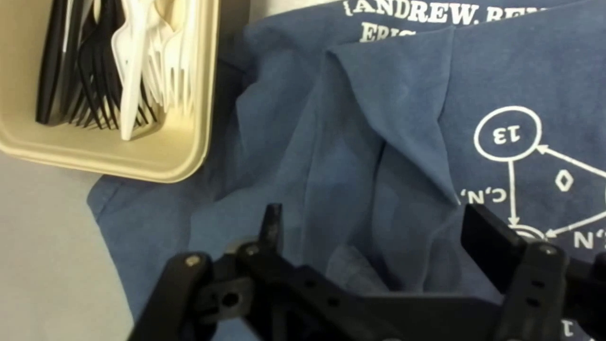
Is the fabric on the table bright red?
No, it is blue.

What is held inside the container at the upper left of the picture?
Black and white plastic cutlery.

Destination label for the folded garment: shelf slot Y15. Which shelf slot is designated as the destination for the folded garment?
The designated shelf slot is Y15.

I need to know if the spot at pixel 222,310 is closer than 2 in to the camera. Return a boolean.
False

When you look at this photo, can you tell me which of the two, the spot at pixel 287,41 or the spot at pixel 316,281, is positioned farther away from the camera that took it?
spot at pixel 287,41

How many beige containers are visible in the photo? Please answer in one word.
One.

